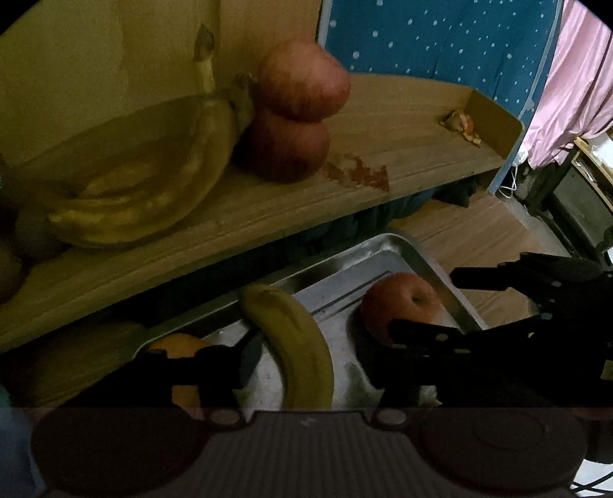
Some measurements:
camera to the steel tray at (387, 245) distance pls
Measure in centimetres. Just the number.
29.1

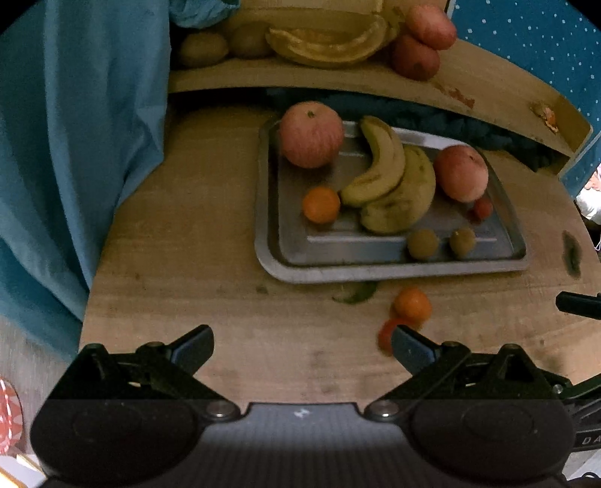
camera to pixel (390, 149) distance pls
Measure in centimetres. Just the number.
26.4

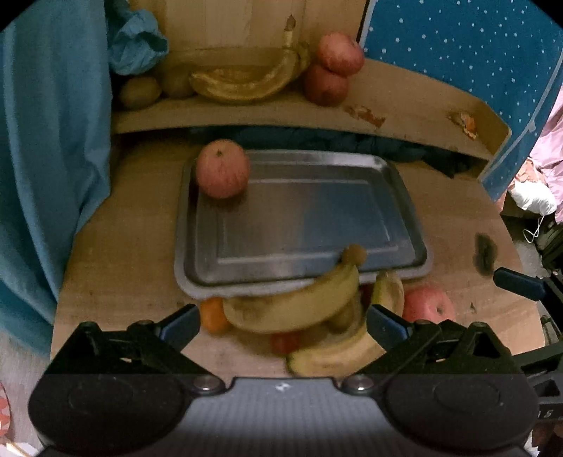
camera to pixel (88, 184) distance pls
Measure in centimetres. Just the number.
27.1

